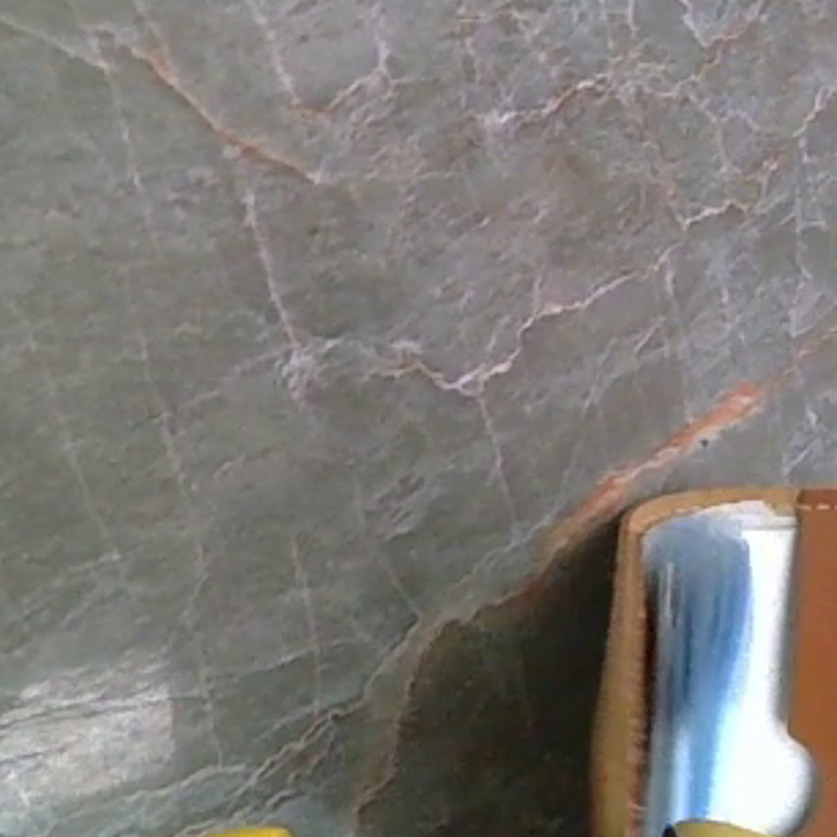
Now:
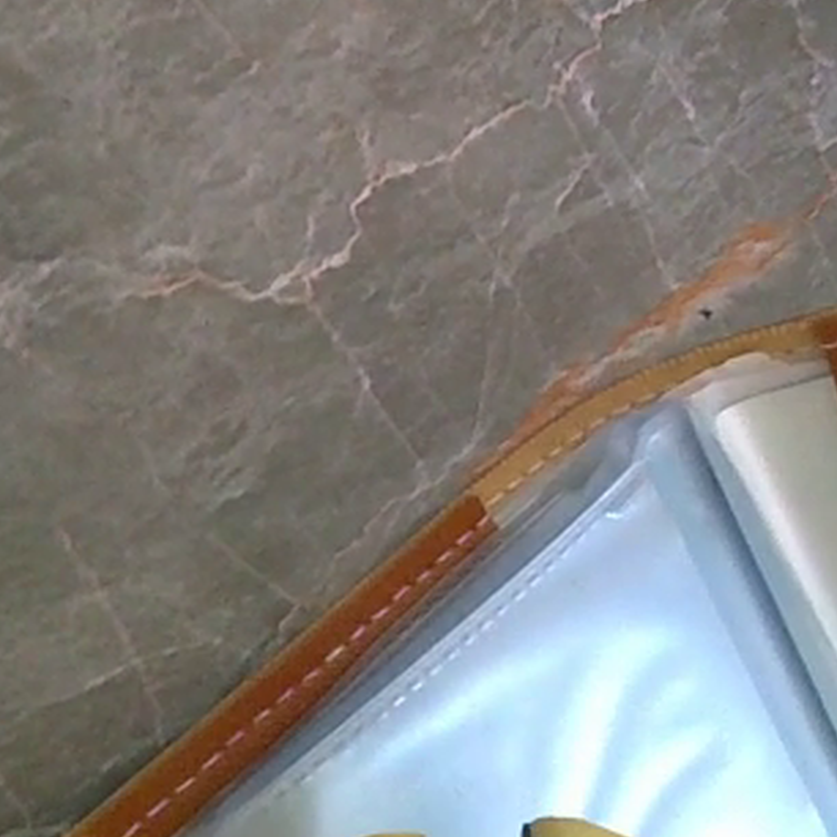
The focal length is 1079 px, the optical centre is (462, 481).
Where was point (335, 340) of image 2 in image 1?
[487, 426]
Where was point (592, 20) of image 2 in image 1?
[683, 223]
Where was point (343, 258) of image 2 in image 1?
[505, 367]
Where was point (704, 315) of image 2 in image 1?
[702, 444]
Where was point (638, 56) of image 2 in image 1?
[704, 252]
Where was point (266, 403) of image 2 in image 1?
[437, 466]
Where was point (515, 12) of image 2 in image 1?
[642, 209]
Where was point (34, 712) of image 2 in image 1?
[244, 676]
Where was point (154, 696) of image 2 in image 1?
[320, 674]
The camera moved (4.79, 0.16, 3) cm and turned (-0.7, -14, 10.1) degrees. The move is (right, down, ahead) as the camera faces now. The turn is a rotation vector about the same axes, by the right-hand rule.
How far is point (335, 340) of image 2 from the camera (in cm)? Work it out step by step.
In image 1: (487, 426)
Lens distortion: small
With the camera's turn undone = (487, 426) rotated by (0.7, 14, -10.1) degrees = (745, 383)
Shift in x = 745 - 335 = 410 px
Pixels from centre = 745 - 462 = 283 px
Depth = (focal length * move right - pixels from centre * move ahead) / shift = (1079 * 4.79 - 283 * 3) / 410 = (5168.41 - 849) / 410 = 4319.41 / 410 = 10.5 cm
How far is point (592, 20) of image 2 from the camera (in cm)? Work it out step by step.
In image 1: (683, 223)
Lens distortion: small
With the camera's turn undone = (683, 223) rotated by (0.7, 14, -10.1) degrees = (922, 126)
Shift in x = 922 - 592 = 330 px
Pixels from centre = 922 - 462 = 460 px
Depth = (focal length * move right - pixels from centre * move ahead) / shift = (1079 * 4.79 - 460 * 3) / 330 = (5168.41 - 1380) / 330 = 3788.41 / 330 = 11.5 cm
